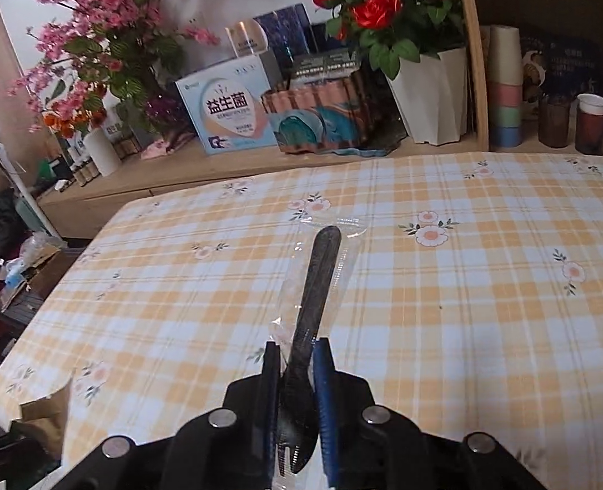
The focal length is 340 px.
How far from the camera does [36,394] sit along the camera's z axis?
34.2 centimetres

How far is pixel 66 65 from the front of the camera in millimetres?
844

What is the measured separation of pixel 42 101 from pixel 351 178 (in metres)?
1.020

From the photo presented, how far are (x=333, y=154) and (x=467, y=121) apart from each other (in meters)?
0.292

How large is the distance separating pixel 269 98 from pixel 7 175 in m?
1.632

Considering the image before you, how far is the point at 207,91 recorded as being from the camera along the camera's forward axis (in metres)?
0.792

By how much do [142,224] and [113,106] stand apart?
34.57 inches

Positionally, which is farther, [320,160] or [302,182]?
[320,160]

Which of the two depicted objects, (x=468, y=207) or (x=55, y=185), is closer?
(x=468, y=207)

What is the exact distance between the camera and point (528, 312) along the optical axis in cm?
26.8

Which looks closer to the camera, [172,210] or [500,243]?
[500,243]

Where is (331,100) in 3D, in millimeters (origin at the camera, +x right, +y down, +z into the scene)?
(58, -278, 616)

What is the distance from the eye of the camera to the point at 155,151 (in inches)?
44.61

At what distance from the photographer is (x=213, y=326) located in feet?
1.198

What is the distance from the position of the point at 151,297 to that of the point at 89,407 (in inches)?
6.99

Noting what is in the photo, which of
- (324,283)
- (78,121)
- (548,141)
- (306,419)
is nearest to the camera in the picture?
(306,419)

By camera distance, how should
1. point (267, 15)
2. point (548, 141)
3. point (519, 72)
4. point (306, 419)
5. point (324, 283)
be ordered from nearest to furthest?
1. point (306, 419)
2. point (324, 283)
3. point (519, 72)
4. point (548, 141)
5. point (267, 15)

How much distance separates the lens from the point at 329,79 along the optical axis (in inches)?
27.67

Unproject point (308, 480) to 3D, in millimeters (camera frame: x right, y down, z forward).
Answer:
(6, 176, 213)

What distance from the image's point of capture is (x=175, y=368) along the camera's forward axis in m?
0.331

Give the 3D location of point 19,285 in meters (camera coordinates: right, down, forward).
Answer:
(-1.173, 0.144, 1.058)

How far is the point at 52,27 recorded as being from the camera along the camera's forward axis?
0.711 m

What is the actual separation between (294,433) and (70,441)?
348 mm
